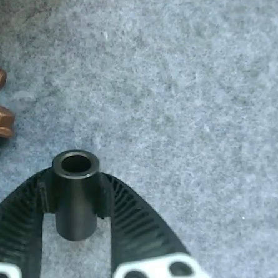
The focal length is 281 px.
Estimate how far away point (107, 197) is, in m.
0.107
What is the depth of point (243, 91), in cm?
12.8
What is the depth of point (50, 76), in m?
0.130
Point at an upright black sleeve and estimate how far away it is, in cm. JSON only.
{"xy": [75, 197], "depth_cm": 10.6}
